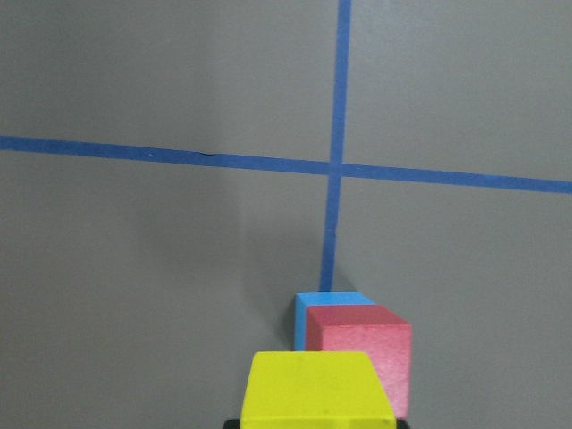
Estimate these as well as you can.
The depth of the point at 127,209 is 11.8 inches.
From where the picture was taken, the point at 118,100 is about 11.7 inches away.
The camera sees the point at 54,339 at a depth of 11.6 inches.
